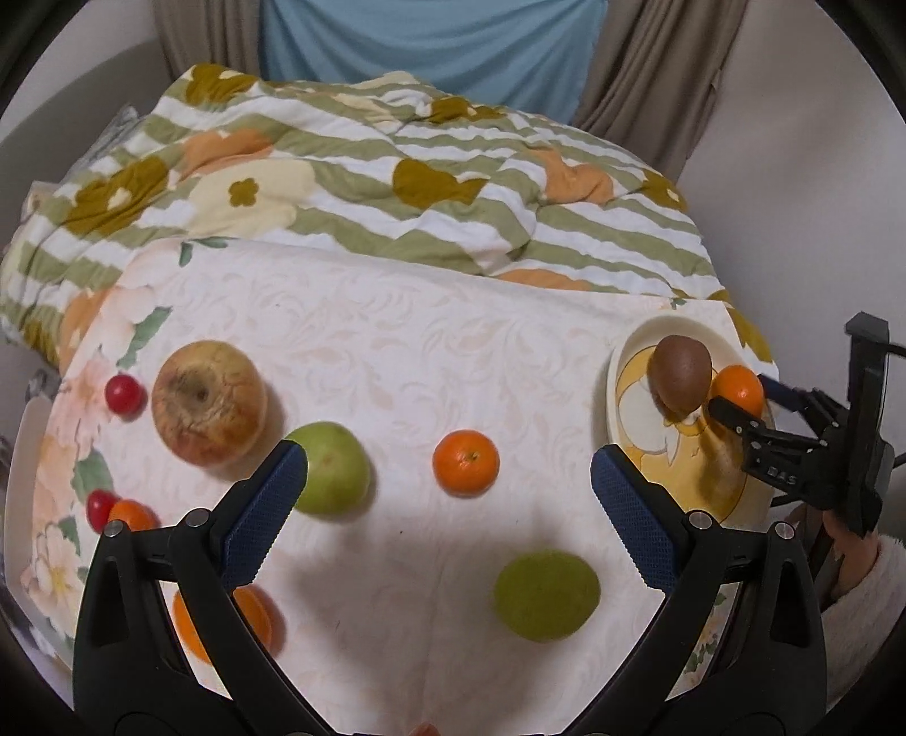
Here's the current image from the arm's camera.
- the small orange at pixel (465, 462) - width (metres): 0.037
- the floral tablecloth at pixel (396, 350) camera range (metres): 0.238
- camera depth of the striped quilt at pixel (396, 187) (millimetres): 589
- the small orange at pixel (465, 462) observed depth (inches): 6.9
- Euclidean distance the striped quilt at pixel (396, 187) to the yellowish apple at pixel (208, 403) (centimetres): 55.1
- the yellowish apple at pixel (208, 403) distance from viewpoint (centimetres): 14.3
